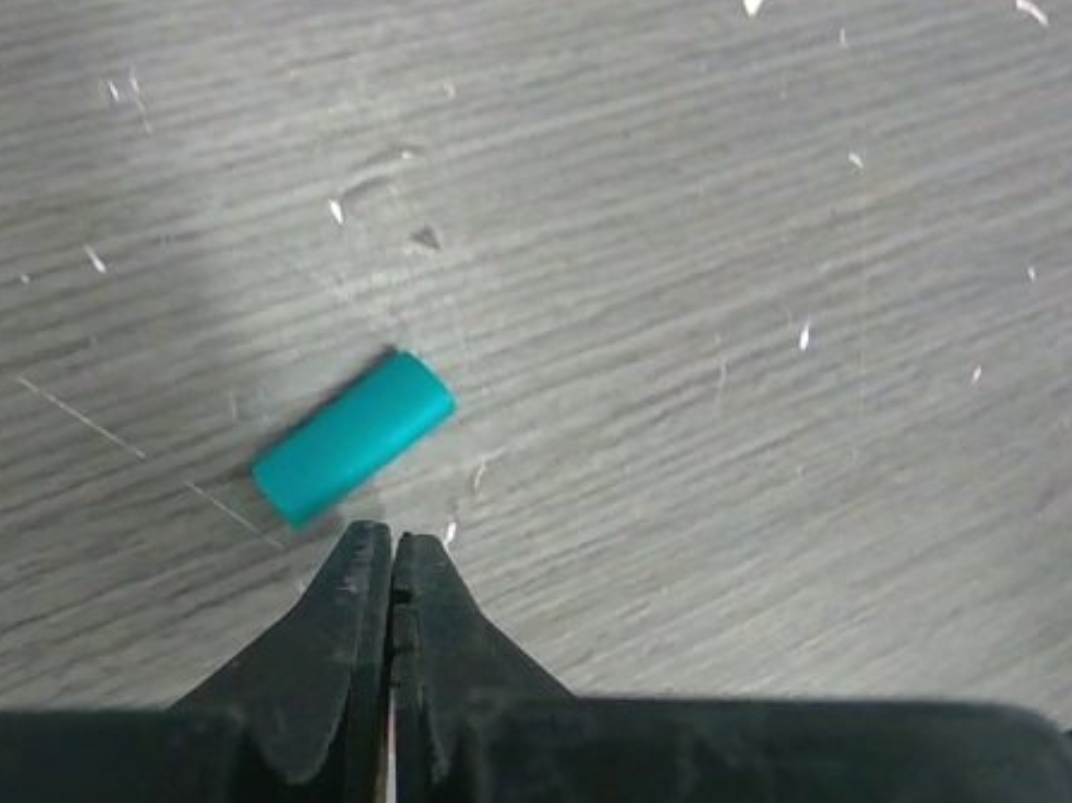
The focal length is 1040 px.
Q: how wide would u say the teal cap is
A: 12 mm
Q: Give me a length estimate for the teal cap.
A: 31 mm
